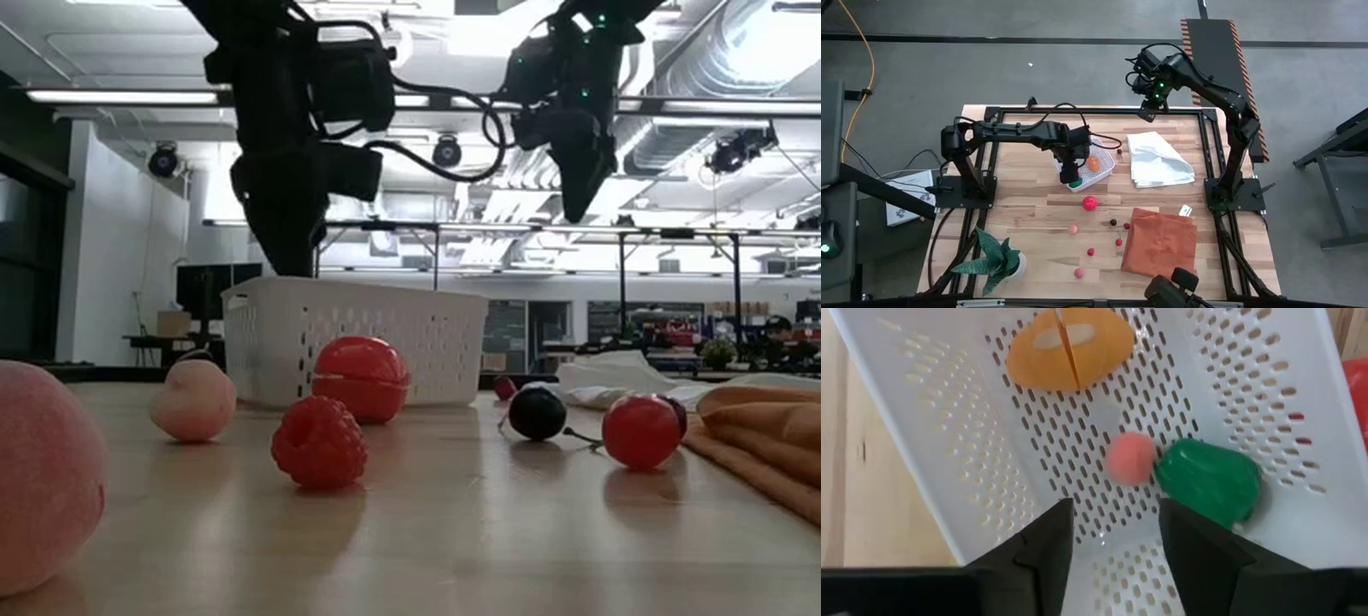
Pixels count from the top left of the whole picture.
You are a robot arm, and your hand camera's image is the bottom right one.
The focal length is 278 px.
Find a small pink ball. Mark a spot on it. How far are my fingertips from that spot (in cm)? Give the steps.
Where the fingertips would meet: at (1122, 512), depth ≈ 11.0 cm
Small pink ball: at (1130, 458), depth ≈ 15.6 cm
Forward = object depth − fingertip depth = 15.6 − 11.0 = 4.6 cm
Right of the fingertips ≈ 0.9 cm
Down from the fingertips ≈ -2.3 cm
Distance = √(forward² + right² + down²) = √(4.6² + 0.9² + (-2.3)²) = 5.2 cm
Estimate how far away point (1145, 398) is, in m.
0.18
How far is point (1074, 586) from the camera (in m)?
0.20
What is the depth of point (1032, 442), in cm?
18.0
